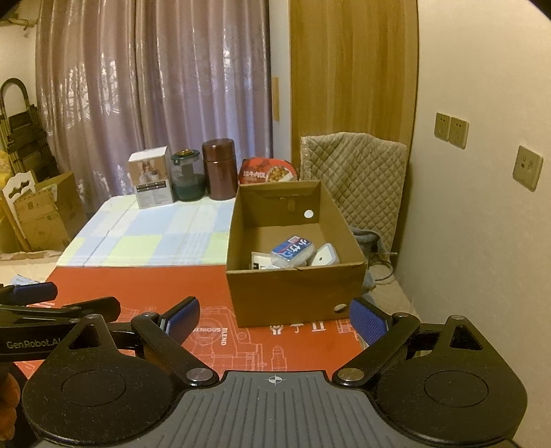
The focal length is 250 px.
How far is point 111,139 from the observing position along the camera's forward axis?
1.50m

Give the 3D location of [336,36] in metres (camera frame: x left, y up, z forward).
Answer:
(-0.211, 0.691, 0.661)

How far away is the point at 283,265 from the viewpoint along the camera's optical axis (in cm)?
50.2

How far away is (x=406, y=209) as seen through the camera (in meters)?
1.02

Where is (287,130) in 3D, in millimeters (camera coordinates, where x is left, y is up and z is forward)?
(-50, 419, 936)

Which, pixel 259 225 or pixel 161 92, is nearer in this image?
pixel 259 225

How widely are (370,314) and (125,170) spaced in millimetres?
2011

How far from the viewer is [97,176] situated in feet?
5.36

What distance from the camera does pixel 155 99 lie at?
1.38m

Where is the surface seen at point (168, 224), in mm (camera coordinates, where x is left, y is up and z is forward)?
(326, 45, 744)

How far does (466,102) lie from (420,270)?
2.211 feet

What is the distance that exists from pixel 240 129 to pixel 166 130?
50.3cm

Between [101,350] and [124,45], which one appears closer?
[101,350]

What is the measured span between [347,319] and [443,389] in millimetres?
424

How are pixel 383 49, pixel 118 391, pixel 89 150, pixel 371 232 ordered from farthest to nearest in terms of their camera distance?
1. pixel 89 150
2. pixel 371 232
3. pixel 383 49
4. pixel 118 391

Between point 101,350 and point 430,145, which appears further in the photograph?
point 430,145

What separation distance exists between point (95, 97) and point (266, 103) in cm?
124.2

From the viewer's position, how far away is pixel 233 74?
136.9 centimetres

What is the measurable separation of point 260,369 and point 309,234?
1.274ft

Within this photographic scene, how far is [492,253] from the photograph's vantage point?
54.3cm

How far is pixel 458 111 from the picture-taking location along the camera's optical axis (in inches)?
23.40

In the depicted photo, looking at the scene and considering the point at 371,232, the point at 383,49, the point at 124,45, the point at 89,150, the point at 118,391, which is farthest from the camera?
the point at 89,150

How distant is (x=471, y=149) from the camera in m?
0.58
